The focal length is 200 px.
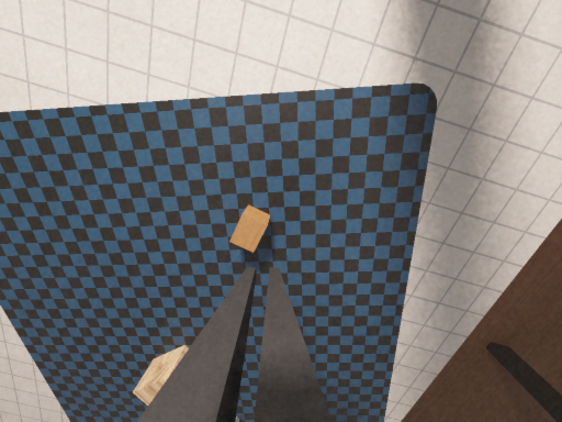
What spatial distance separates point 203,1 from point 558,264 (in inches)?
55.66

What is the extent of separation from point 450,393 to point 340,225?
5.258ft

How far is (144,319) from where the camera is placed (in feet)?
0.630

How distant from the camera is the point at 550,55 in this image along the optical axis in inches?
4.60

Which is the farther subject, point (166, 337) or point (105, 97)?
point (166, 337)

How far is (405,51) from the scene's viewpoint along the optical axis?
0.391 feet

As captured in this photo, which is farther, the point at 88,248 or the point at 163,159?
the point at 88,248

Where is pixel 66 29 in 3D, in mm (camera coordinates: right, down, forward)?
(-130, -110, 123)

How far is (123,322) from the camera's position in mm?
194

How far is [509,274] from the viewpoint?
16.2cm

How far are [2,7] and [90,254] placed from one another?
0.166m

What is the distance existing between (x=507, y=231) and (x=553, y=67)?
10.4cm

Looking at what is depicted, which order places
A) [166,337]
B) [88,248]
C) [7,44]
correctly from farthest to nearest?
[166,337] > [88,248] > [7,44]

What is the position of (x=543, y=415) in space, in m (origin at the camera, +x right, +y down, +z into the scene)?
(1.444, 1.124, 1.114)

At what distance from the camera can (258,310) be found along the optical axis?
0.183 meters

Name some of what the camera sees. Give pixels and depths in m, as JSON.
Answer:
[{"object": "block", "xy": [250, 229], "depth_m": 0.136}]

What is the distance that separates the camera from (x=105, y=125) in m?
0.138

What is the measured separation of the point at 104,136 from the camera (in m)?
0.141
